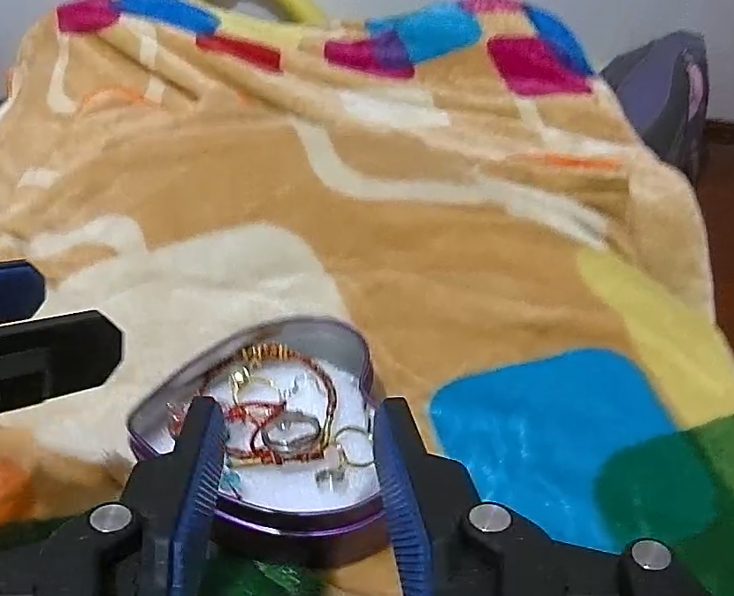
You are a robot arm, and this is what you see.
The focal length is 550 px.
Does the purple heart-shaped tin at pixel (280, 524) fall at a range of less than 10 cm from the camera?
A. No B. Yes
A. No
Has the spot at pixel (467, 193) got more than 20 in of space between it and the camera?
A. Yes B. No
B. No
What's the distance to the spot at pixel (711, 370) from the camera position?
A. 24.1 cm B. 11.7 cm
A. 24.1 cm
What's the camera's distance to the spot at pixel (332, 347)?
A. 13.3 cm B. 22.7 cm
B. 22.7 cm
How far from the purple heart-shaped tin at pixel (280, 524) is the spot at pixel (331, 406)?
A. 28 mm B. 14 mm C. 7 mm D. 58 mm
D. 58 mm
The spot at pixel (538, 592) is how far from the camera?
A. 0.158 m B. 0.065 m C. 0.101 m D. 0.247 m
B. 0.065 m
